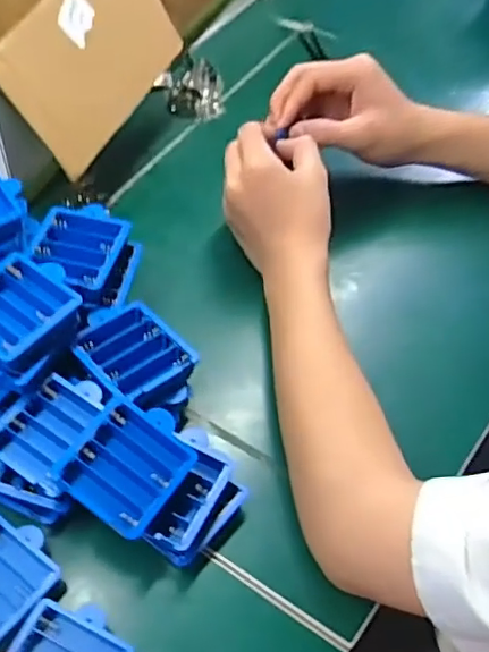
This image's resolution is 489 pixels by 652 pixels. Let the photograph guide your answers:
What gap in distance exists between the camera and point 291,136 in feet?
1.864

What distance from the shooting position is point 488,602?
29.3cm

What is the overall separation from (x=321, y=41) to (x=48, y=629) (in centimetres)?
66.1

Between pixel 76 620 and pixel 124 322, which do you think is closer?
pixel 76 620

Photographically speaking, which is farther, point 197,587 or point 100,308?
point 100,308

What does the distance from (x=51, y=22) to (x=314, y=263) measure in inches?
10.91

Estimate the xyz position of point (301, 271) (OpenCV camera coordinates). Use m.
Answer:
(0.035, -0.033, 0.489)

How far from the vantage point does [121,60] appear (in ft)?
1.921

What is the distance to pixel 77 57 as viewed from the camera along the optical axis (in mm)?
548

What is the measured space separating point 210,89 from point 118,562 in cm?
50.1

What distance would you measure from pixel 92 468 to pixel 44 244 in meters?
0.188

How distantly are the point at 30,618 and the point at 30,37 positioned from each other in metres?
0.425

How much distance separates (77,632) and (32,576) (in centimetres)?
4.9

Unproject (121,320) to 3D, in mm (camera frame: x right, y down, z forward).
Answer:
(-88, -2, 444)

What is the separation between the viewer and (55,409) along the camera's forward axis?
1.318ft

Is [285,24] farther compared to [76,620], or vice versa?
[285,24]

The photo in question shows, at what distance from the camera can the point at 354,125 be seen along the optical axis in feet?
1.827

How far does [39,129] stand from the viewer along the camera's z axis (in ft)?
1.682

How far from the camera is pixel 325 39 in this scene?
2.542 feet

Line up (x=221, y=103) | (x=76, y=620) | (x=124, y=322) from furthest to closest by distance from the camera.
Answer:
(x=221, y=103) → (x=124, y=322) → (x=76, y=620)

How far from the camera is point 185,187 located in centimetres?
67.3

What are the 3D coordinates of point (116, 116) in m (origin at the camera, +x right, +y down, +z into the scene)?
(-0.114, -0.169, 0.573)

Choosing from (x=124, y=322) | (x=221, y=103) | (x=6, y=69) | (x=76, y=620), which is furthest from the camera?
(x=221, y=103)
